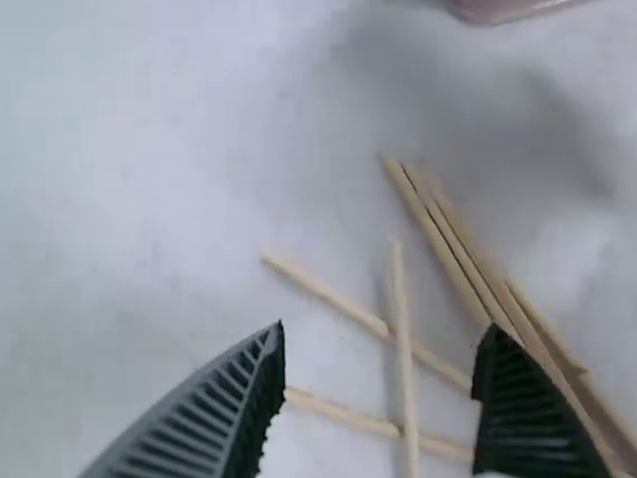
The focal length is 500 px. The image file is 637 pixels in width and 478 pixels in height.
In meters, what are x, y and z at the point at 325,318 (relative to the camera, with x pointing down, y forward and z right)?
(0.031, 0.199, 0.003)

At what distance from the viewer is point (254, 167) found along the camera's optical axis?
0.205 meters

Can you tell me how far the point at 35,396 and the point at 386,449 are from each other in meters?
0.144

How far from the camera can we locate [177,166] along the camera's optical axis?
20.9 cm

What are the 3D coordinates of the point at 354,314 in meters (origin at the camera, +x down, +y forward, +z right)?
(0.029, 0.198, 0.014)

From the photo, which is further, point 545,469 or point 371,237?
point 371,237

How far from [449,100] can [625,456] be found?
0.147m

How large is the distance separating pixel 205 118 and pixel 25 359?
0.126 meters

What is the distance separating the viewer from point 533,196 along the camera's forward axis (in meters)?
0.197

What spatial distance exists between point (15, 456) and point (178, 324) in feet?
0.287

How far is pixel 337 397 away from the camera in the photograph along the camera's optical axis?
0.197 m

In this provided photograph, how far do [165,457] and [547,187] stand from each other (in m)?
0.168

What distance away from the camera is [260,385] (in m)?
0.110

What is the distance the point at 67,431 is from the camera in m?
0.204

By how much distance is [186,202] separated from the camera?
0.207 metres

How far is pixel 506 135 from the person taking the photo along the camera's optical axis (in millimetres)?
199

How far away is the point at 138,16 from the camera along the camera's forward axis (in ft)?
0.729

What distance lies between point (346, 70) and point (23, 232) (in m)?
0.153

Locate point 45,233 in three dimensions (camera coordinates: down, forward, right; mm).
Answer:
(-2, 212, -116)

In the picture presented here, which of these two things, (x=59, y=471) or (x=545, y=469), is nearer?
(x=545, y=469)

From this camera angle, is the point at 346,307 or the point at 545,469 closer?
the point at 545,469
